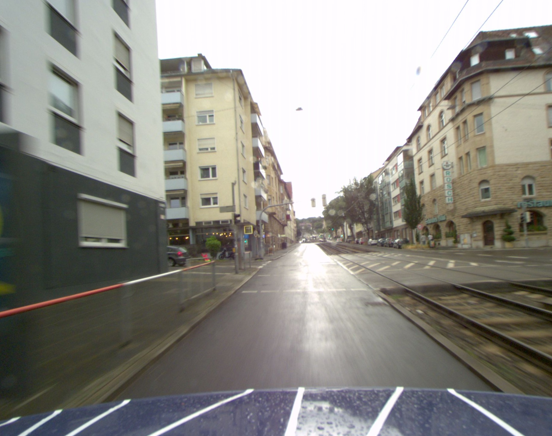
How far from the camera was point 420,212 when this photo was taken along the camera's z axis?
114ft

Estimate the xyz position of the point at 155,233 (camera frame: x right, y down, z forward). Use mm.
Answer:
(-4999, 709, 12815)

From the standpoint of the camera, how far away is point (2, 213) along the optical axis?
295 cm

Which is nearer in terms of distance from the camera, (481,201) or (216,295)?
(216,295)

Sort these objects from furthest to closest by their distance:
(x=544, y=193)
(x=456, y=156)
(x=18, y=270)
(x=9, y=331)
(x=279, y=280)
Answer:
(x=456, y=156) → (x=544, y=193) → (x=279, y=280) → (x=18, y=270) → (x=9, y=331)

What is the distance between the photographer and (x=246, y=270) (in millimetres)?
16425

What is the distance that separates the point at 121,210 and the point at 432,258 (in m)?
13.3

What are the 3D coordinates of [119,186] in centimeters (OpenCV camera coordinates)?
(-537, -106, 1083)

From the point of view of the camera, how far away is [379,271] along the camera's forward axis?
10479 millimetres

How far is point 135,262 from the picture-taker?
1118 centimetres

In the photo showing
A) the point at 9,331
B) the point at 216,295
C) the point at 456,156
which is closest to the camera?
the point at 9,331

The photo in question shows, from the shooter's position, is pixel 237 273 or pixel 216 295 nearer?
pixel 216 295

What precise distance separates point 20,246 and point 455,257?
15430 mm

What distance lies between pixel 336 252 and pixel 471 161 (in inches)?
696

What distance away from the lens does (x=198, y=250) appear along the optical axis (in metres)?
26.1

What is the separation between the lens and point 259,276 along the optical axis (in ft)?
44.9

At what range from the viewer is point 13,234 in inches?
119

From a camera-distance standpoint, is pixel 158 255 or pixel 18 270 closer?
pixel 18 270

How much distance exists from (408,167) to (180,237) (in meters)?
38.2

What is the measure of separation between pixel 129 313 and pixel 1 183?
4655 millimetres

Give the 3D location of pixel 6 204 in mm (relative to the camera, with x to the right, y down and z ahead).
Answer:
(-2482, -110, 2985)

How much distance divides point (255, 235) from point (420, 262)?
2217cm

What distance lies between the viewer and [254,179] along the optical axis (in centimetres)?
3326
